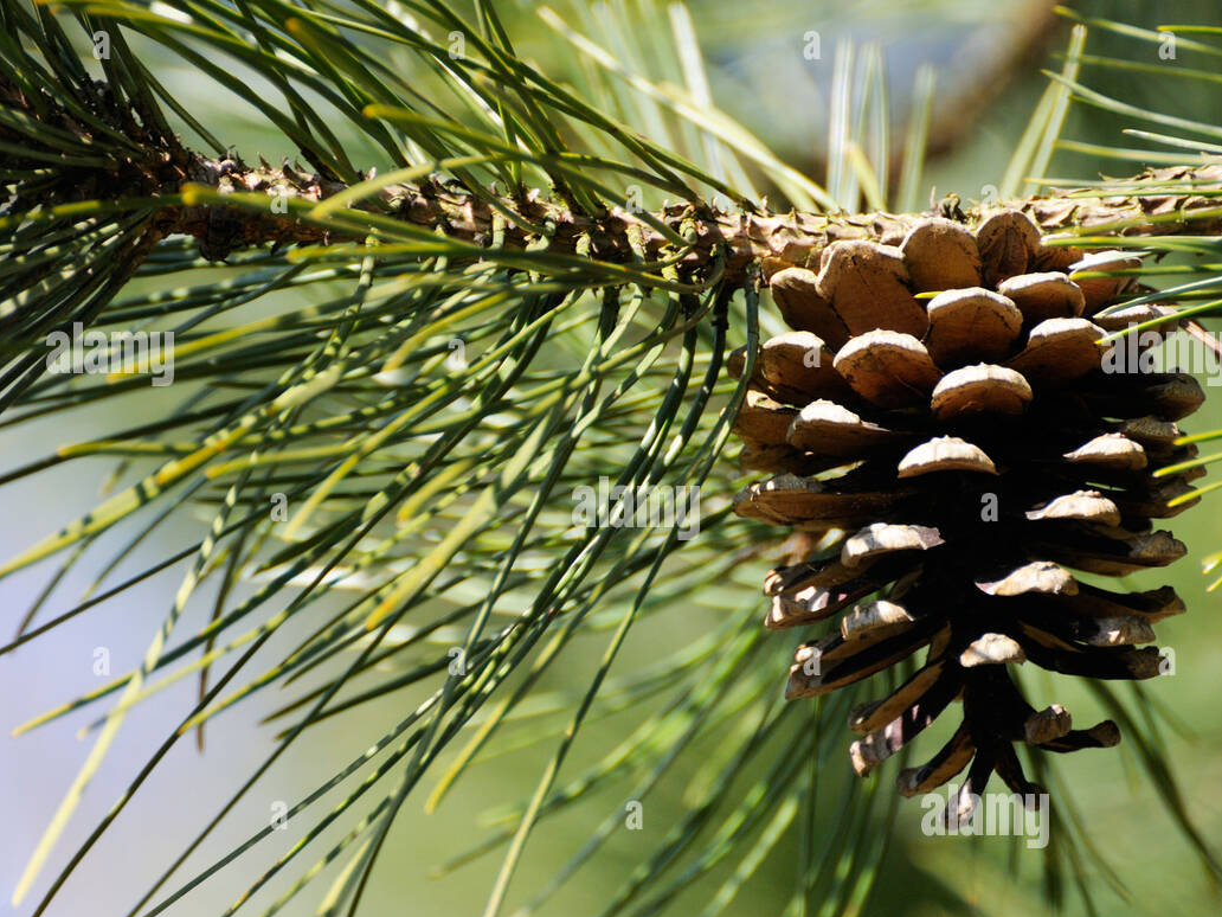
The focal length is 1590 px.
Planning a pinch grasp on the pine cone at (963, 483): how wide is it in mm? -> 57
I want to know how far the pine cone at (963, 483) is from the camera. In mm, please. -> 204
